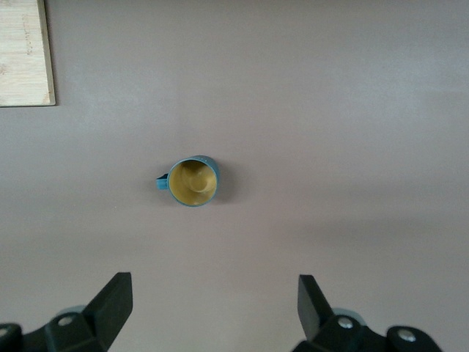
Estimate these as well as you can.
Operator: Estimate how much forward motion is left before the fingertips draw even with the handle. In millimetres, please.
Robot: Approximately 328 mm
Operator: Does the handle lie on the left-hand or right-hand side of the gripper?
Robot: Left
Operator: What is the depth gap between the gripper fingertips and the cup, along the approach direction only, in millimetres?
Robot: Approximately 399 mm
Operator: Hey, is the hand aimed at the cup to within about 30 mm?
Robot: No
